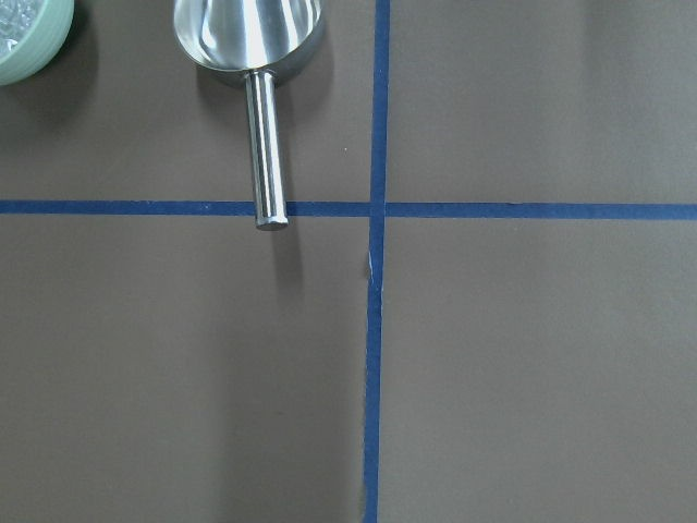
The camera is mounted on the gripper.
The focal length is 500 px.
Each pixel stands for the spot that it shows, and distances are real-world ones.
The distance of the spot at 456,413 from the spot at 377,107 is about twenty-one centimetres.
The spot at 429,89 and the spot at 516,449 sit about twenty-four centimetres from each other.
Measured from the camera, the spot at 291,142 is thirty-five centimetres away.
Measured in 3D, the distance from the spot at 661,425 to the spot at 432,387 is fourteen centimetres.
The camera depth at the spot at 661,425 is thirty-two centimetres.
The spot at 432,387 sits thirty-three centimetres from the camera.
